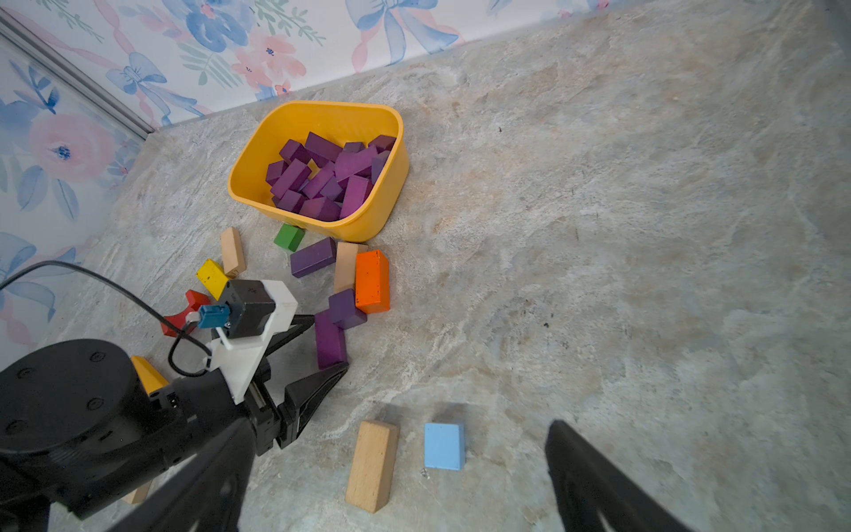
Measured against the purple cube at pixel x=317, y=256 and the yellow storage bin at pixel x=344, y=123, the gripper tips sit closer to the purple cube.
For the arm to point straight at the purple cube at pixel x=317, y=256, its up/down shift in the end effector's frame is 8.0 cm down.
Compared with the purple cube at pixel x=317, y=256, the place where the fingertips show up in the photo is lower.
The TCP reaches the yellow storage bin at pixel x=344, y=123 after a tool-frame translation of 9.4 cm to the left, 6.7 cm up and 41.0 cm forward.
